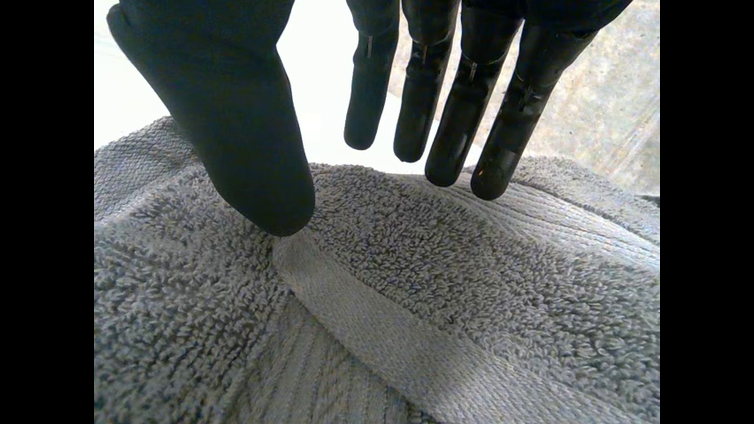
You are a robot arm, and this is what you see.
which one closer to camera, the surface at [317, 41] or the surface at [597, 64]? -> the surface at [597, 64]
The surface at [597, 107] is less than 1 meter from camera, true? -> yes
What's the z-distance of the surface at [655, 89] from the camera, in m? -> about 0.447 meters
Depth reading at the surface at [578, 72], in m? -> about 0.507 meters
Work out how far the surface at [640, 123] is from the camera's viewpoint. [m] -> about 0.458 meters
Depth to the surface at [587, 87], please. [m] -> about 0.500 meters
